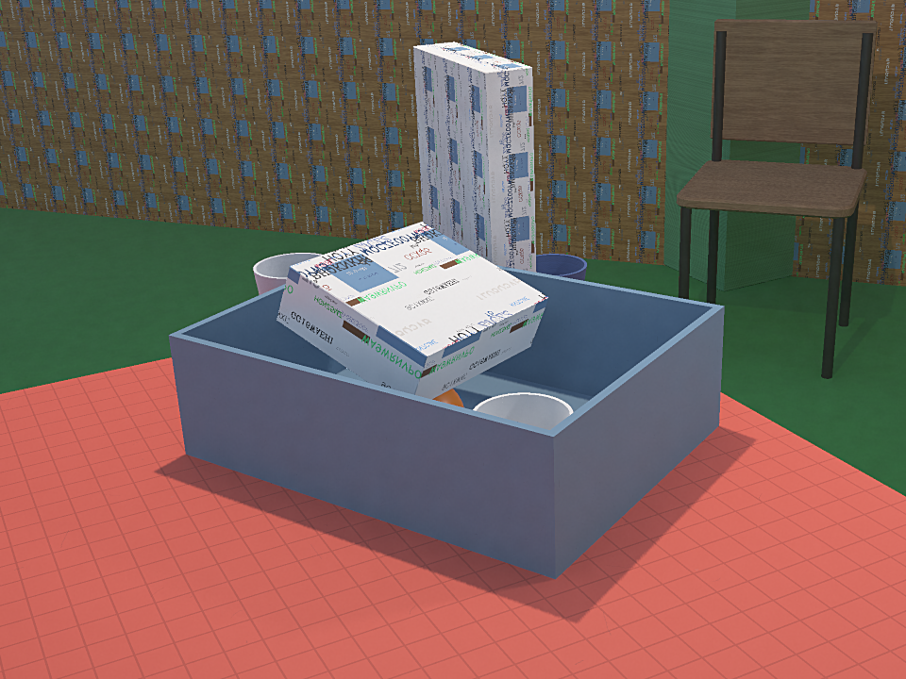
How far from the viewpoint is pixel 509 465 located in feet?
2.94

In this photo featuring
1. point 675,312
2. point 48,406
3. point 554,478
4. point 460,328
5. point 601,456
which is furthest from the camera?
point 48,406

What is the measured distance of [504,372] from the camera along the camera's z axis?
125.2 centimetres

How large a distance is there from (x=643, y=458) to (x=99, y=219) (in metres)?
4.18

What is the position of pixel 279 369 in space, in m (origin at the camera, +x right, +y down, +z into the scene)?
(-0.145, 0.025, 1.009)

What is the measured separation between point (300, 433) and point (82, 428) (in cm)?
28.8

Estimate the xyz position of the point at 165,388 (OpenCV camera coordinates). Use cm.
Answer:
(-30.2, 5.1, 127.0)

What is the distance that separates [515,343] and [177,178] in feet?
12.30

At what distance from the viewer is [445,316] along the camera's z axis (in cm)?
105.2

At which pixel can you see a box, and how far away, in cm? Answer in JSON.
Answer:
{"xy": [478, 151], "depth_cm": 121.8}

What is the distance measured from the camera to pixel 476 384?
123.6cm

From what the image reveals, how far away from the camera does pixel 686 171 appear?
3.79 m

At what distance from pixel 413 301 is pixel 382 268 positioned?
5.6cm

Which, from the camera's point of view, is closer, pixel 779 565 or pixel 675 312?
pixel 779 565

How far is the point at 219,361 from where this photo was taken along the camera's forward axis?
41.42 inches

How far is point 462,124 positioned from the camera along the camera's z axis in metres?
1.24

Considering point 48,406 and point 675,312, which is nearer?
point 675,312

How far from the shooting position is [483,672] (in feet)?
2.65
